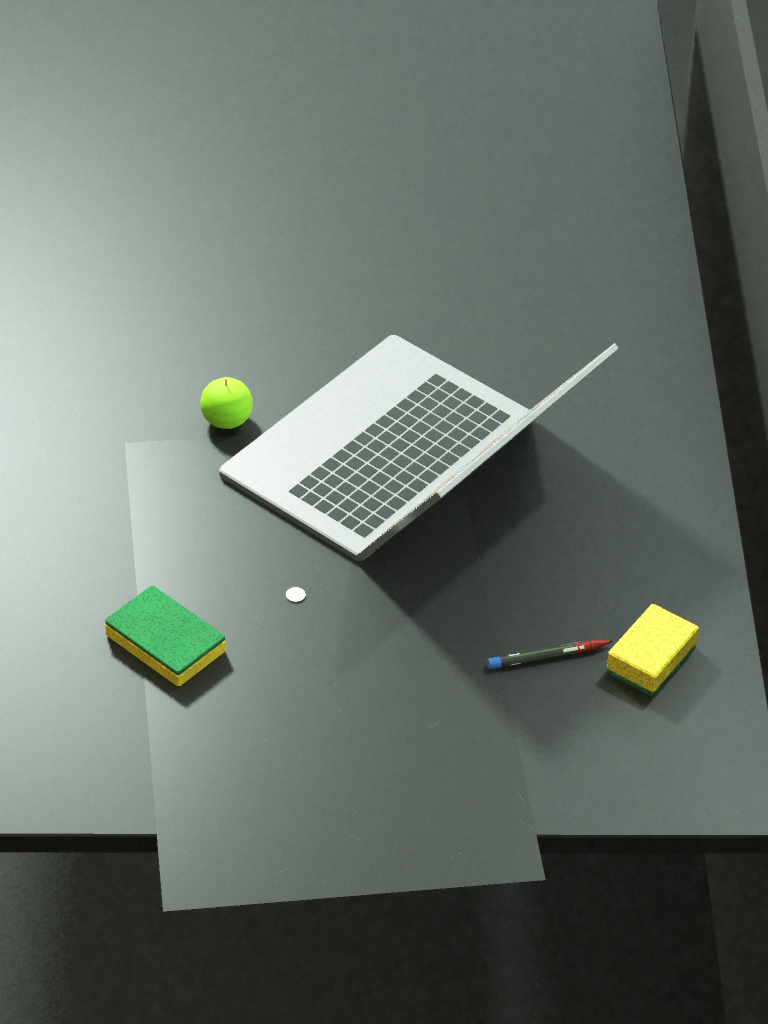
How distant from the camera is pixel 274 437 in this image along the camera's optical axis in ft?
10.253

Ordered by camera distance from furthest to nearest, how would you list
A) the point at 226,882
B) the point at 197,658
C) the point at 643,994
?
the point at 643,994
the point at 197,658
the point at 226,882

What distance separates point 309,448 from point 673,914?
3.207 feet

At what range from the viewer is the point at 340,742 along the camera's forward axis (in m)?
2.818

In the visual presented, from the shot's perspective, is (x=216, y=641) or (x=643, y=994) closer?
(x=216, y=641)

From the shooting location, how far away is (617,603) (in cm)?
297.0

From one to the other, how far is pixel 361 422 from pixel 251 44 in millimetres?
777

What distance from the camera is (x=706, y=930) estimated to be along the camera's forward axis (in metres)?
3.687

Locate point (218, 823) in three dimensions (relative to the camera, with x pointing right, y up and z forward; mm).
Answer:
(-165, -311, 2738)

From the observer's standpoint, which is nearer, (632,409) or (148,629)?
(148,629)

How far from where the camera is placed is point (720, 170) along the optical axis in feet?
12.054

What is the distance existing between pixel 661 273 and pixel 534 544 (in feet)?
1.660

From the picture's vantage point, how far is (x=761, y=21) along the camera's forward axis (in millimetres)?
5220

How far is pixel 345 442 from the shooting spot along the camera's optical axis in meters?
3.122

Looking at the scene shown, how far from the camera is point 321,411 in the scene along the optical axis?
3.159 meters

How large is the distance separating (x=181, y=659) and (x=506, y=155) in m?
0.984

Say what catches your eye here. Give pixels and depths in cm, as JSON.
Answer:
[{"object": "laptop", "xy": [381, 445], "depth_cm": 311.9}, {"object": "sponge", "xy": [165, 635], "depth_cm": 288.5}]

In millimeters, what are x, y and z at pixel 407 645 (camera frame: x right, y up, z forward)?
(25, -142, 2917)
